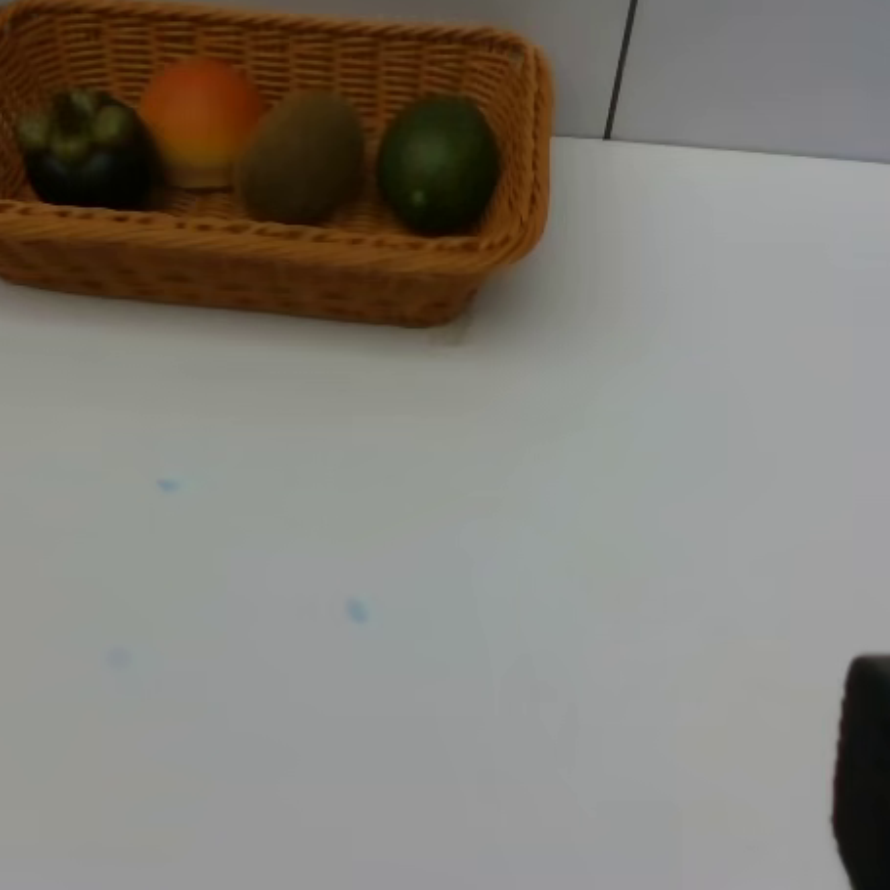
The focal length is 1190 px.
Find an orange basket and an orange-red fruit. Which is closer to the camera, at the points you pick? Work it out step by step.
Orange basket: at (198, 253), depth ≈ 52.1 cm
Orange-red fruit: at (202, 108), depth ≈ 60.5 cm
Comparison: 52.1 < 60.5
Closer: orange basket
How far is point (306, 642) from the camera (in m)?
0.453
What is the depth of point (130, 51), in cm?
66.5
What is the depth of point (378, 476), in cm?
51.1
